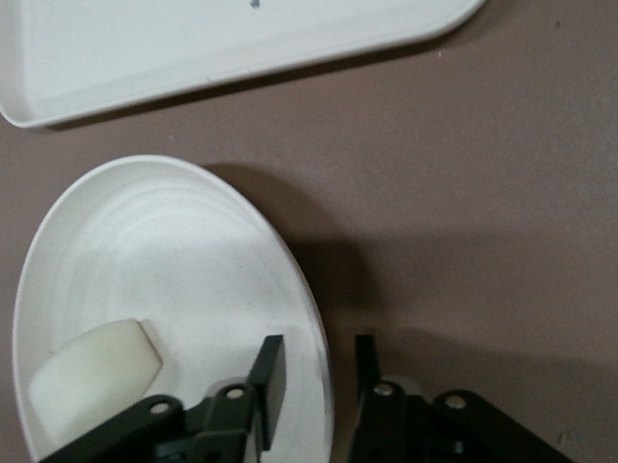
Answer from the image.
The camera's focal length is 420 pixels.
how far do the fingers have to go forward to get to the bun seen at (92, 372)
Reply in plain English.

The along-axis distance from the fingertips to the bun seen at (92, 372) works out to 25 millimeters.

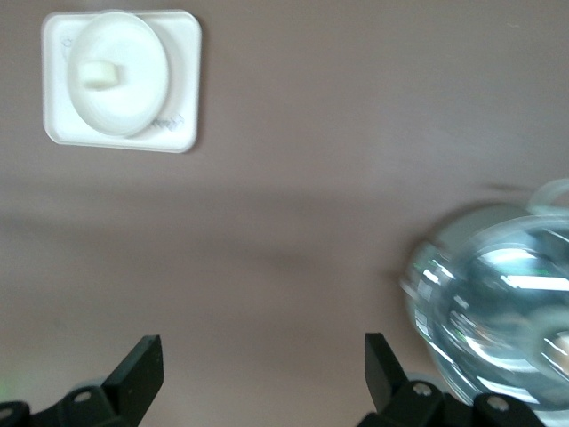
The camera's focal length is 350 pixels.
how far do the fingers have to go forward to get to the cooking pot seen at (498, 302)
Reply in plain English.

The along-axis distance from the fingertips to the cooking pot seen at (498, 302) works out to 269 millimeters.

